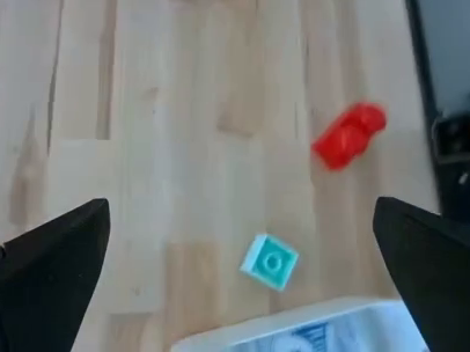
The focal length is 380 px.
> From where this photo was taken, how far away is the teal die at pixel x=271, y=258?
29 centimetres or so.
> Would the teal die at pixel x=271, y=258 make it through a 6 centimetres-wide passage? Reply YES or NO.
YES.
